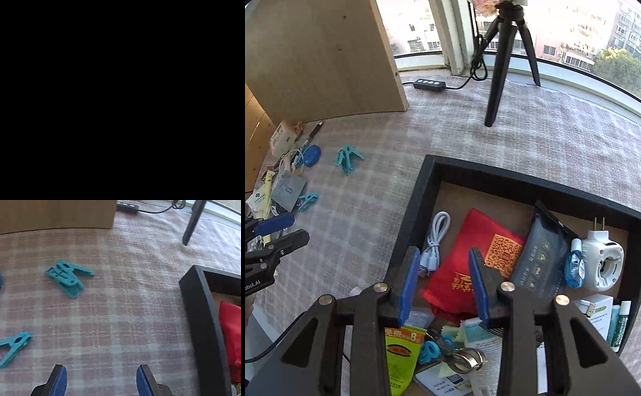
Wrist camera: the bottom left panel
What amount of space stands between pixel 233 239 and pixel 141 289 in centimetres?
36.7

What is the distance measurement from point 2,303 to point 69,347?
0.351 feet

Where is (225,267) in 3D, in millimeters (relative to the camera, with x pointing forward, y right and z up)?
(352, 227, 71)

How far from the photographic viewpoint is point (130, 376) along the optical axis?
207 millimetres

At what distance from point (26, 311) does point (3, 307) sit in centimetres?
3.4

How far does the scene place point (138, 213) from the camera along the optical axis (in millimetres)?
351

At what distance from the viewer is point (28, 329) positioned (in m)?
0.202

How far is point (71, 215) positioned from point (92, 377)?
241mm

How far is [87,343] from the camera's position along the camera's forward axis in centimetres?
21.2

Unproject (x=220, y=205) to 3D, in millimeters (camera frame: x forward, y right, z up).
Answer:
(465, 312, 293)

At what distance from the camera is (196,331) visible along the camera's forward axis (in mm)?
235

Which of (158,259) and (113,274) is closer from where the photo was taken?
(113,274)

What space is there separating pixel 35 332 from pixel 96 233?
7.43 inches

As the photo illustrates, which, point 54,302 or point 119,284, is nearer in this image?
point 54,302

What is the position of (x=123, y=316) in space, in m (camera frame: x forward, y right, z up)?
(0.240, 0.004, -0.024)

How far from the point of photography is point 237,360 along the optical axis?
0.654ft

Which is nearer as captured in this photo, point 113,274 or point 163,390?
point 163,390

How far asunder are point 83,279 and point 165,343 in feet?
0.463

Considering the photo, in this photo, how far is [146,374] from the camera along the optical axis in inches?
3.79

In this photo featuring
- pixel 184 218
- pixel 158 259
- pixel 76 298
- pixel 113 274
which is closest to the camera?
pixel 76 298

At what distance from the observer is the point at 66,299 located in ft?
0.759

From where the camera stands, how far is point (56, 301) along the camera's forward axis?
22.7cm

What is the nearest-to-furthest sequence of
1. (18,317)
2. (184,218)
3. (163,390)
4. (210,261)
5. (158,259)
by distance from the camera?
(163,390), (18,317), (158,259), (210,261), (184,218)
